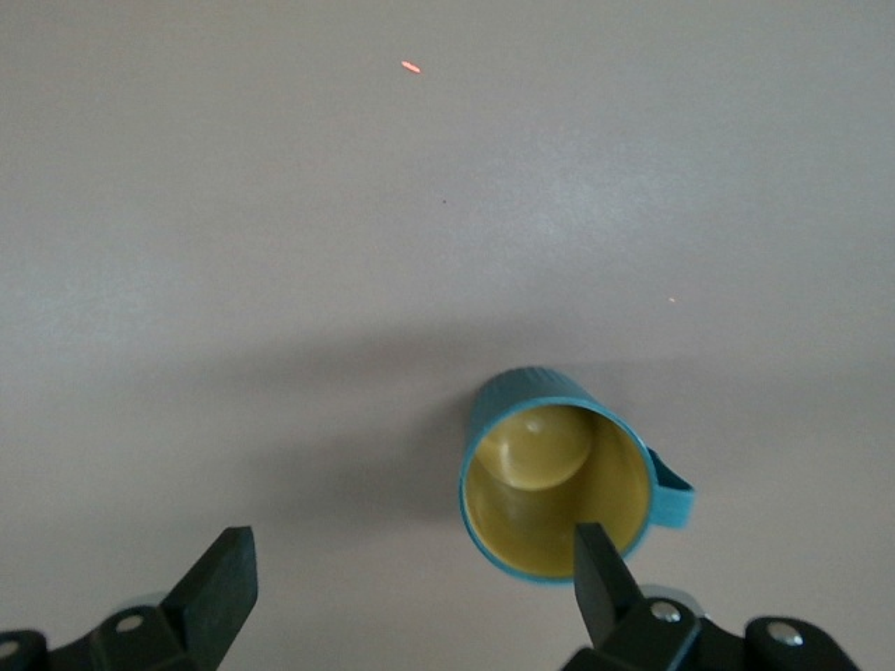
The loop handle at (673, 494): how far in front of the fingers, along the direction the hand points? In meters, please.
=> 0.064
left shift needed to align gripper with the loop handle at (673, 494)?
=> No.
